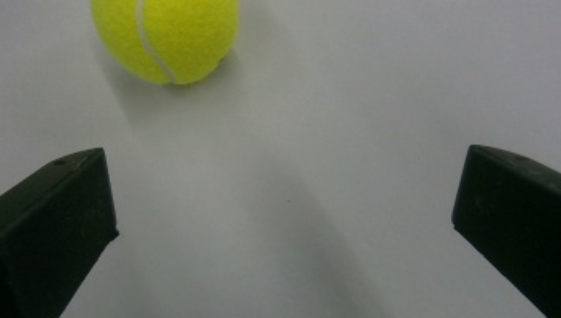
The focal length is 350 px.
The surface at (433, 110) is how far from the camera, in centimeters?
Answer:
18.7cm.
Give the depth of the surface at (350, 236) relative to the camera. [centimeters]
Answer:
16.2cm.
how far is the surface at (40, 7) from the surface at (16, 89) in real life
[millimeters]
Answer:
57mm.
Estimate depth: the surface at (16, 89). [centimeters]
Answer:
18.0cm.
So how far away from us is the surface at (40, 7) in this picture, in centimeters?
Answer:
20.0cm.
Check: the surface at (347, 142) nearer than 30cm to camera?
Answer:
Yes.
